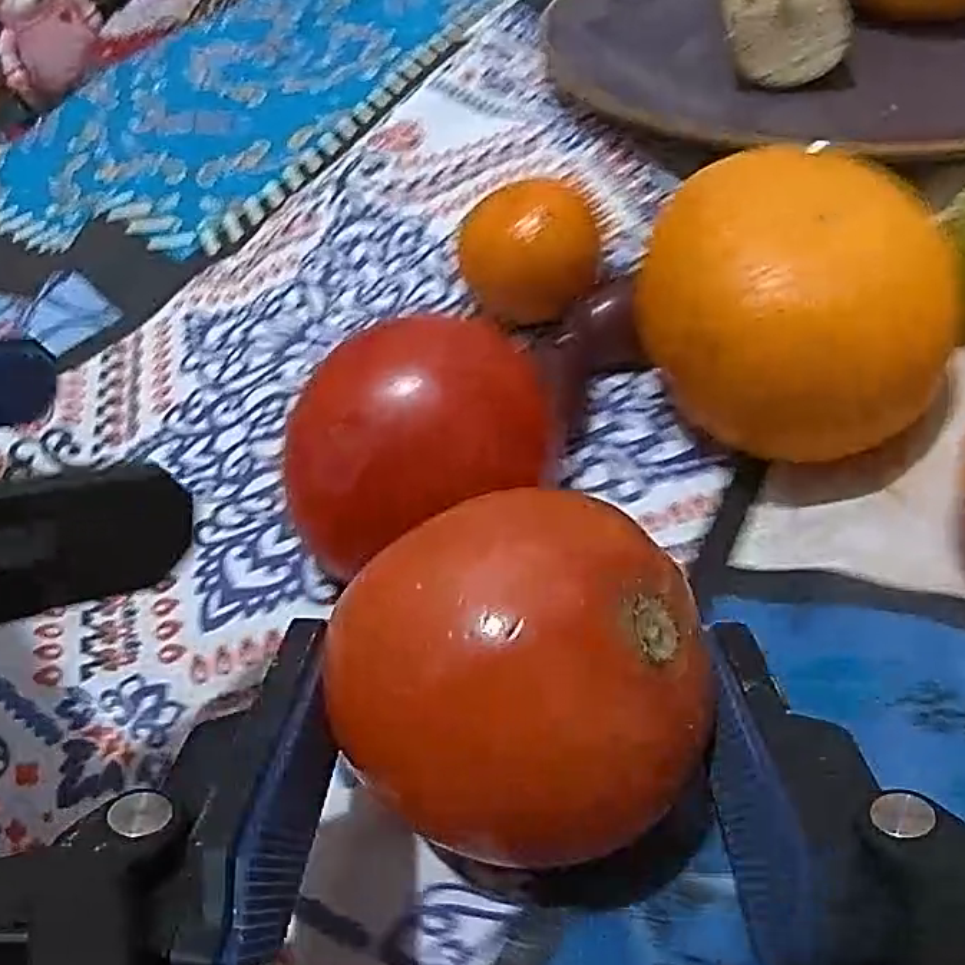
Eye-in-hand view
- Which way in the image, up or down, should the robot move the red tomato at pixel (518, 681) to put it at the patterned patchwork cloth at pixel (294, 202)?
- up
- From the dark purple plate at pixel (637, 46) to the pink toy at pixel (48, 40): what is the 3D move in camera-relative left/right, up/down and forward/back? In mm, please. Roughly is fine.
- 571 mm to the left, 322 mm up and 578 mm forward
- In the photo, is the red tomato at pixel (518, 681) further right or further left than the patterned patchwork cloth at pixel (294, 202)?
- right
